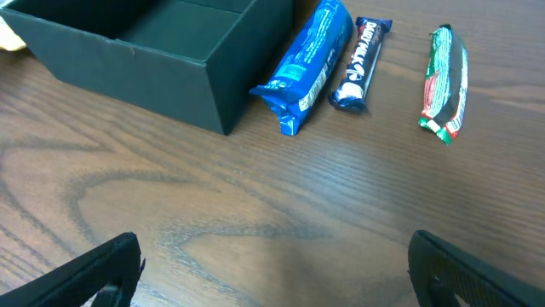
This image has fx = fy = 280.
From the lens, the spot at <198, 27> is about 33.0 centimeters away.
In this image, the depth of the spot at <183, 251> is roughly 19.2 centimeters.
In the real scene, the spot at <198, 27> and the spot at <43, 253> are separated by 27.0 centimeters, point to point.
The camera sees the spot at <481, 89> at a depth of 26.9 centimeters.
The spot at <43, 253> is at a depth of 19.3 centimeters.
